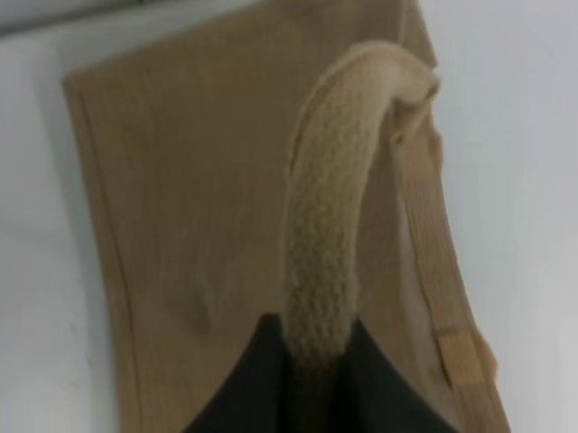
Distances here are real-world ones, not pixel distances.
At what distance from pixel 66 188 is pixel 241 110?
0.136 metres

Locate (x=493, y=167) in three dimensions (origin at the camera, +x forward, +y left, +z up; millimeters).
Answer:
(319, -118, 27)

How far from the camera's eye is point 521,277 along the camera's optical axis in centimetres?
31.4

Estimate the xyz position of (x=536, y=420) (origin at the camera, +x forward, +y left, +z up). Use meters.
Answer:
(0.305, -0.136, -0.114)

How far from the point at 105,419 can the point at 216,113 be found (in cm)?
21.6

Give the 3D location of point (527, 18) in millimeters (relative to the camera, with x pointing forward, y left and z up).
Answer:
(322, -139, 114)

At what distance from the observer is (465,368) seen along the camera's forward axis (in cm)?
30.8

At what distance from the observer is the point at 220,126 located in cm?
33.9

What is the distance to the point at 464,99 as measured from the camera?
1.055 ft

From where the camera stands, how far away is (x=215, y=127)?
13.37 inches

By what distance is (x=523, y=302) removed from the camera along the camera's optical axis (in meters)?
0.313

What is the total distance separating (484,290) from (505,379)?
0.164 feet

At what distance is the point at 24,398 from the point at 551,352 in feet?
1.103

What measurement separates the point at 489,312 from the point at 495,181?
7.5 cm

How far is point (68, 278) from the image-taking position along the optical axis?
0.377m

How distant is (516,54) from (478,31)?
0.026 meters

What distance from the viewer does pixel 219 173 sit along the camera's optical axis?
340 mm

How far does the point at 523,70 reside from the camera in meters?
0.320
